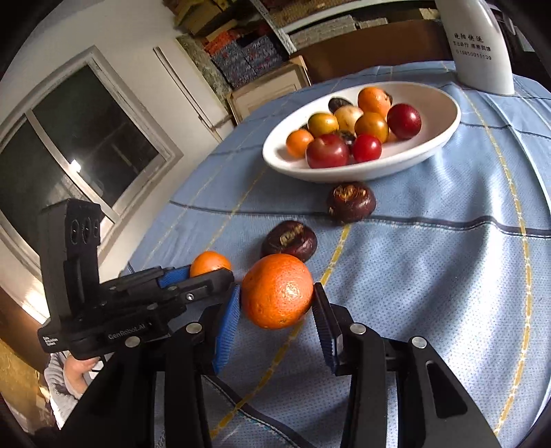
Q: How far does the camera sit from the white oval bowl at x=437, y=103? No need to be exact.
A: 168 mm
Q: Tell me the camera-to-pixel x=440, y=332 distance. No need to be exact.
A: 82 mm
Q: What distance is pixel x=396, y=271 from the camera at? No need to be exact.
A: 122 mm
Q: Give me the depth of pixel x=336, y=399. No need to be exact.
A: 87 mm
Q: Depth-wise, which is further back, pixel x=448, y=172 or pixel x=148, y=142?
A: pixel x=148, y=142
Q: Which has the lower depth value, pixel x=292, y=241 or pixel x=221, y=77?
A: pixel x=292, y=241
